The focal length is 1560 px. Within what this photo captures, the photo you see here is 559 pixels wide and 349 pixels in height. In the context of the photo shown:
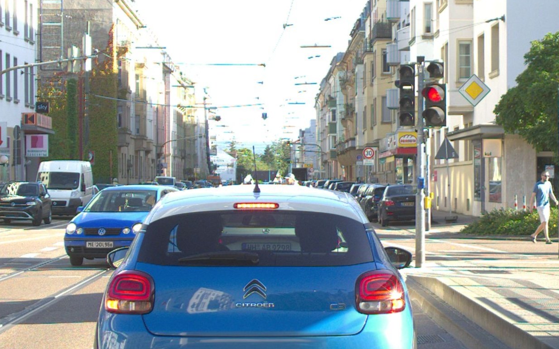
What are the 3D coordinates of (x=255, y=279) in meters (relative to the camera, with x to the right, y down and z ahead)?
(-0.12, 0.53, 7.81)

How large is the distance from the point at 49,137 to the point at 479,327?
204ft

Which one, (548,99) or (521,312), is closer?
(521,312)

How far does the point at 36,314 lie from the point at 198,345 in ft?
34.8

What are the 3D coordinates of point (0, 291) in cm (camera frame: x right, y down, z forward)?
(-388, 162, 2171)

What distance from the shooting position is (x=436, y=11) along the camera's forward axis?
250ft

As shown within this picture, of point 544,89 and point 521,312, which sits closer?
point 521,312

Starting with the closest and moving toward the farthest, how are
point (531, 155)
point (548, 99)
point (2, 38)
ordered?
point (548, 99) → point (531, 155) → point (2, 38)

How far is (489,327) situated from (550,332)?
2457 mm

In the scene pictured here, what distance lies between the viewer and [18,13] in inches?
2776

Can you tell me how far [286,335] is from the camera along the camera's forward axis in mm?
7764

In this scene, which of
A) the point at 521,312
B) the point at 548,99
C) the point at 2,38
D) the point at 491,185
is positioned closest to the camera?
the point at 521,312

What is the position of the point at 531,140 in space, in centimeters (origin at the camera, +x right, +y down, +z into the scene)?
(848, -113, 5236)

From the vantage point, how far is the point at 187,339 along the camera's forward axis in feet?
25.4

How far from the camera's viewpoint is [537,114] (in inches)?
1795

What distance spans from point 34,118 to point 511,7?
2846 centimetres

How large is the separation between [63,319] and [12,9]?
54529mm

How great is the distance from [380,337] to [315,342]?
0.33 metres

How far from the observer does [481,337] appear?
13.9m

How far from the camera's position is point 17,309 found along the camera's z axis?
61.1 ft

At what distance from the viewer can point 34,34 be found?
75.0 m

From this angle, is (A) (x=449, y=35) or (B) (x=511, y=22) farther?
(A) (x=449, y=35)

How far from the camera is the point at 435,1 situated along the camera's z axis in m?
76.3
